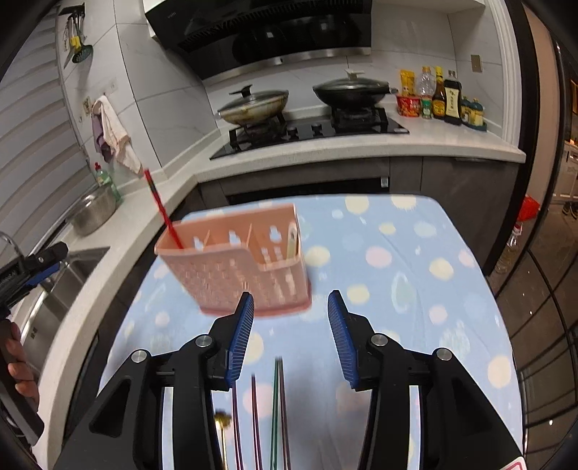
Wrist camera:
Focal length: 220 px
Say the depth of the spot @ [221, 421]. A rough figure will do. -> 200 millimeters
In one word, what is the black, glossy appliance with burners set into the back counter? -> Stove
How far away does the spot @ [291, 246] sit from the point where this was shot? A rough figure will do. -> 294 millimeters
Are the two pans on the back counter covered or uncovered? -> Covered with lids
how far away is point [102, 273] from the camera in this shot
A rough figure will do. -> 395 millimeters
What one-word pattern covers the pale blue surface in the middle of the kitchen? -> Dots
